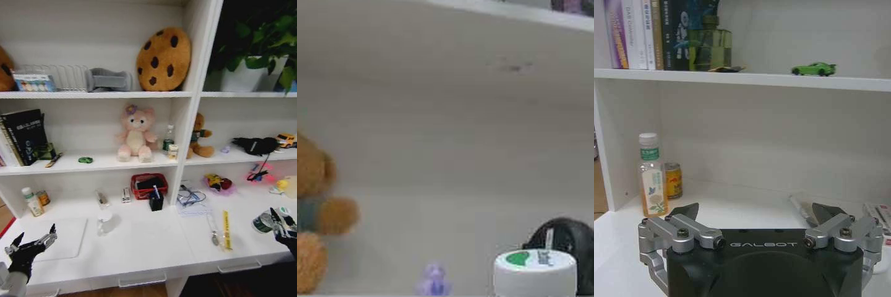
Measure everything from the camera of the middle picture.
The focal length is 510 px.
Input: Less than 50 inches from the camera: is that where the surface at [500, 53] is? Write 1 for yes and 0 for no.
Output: 1
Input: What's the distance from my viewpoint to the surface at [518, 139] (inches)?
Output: 33.0 inches.
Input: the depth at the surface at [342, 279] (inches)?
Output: 28.7 inches.
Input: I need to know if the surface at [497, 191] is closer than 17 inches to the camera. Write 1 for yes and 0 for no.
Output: 0
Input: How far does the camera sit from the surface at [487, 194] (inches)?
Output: 31.7 inches.
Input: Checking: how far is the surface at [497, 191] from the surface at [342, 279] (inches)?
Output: 10.6 inches.
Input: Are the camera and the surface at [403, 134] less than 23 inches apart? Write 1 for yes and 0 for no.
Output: 0
